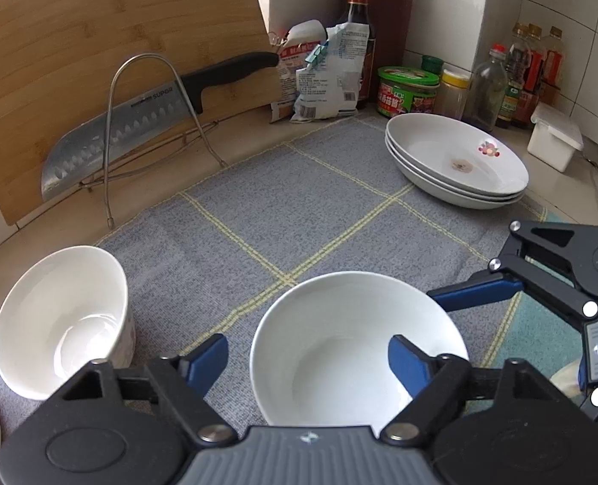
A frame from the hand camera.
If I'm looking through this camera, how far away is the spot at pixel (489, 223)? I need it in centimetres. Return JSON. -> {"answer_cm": 29.8}
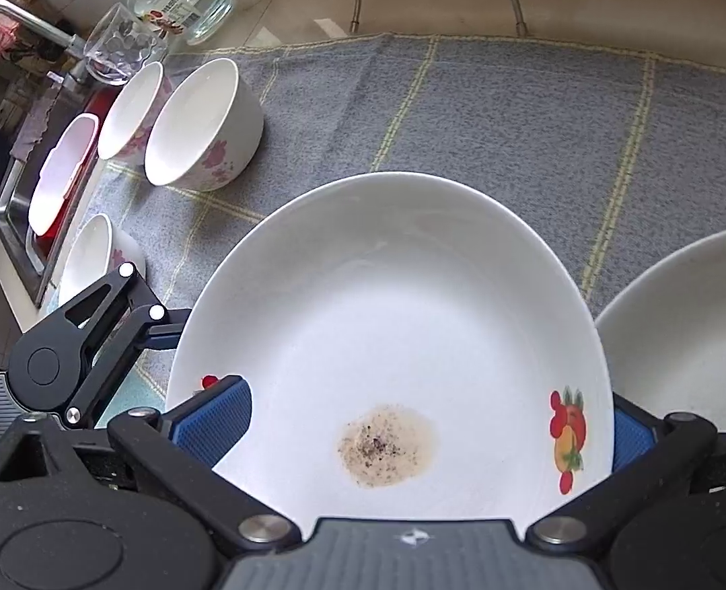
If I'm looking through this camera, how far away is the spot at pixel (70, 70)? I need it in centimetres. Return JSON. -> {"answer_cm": 68.3}
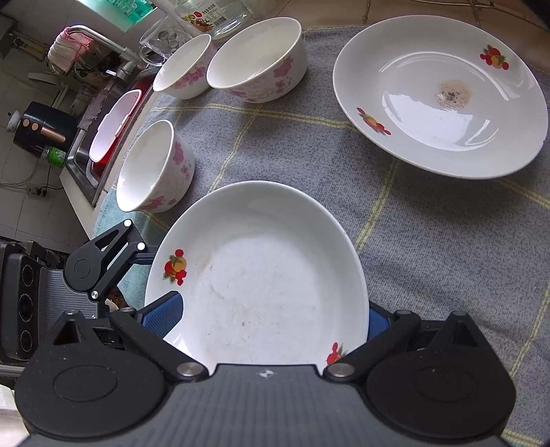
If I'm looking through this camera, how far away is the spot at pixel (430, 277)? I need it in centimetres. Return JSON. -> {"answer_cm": 13.5}
